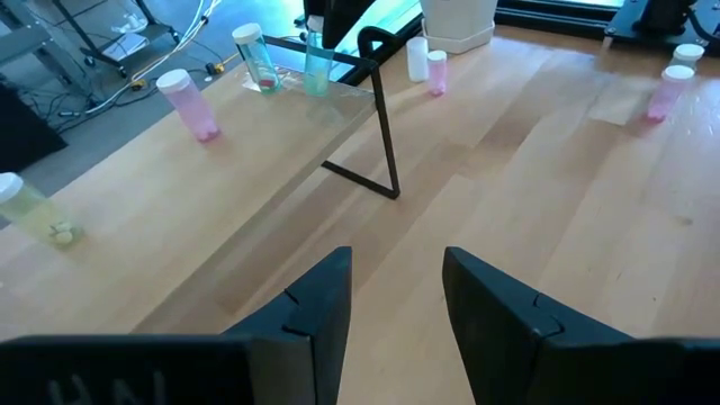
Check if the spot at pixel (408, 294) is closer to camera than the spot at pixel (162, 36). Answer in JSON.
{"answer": true}
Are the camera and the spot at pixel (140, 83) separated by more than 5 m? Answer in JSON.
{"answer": false}
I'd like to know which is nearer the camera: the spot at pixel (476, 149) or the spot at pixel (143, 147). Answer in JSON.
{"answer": "spot at pixel (143, 147)"}
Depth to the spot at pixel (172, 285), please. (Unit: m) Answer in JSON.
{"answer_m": 0.245}
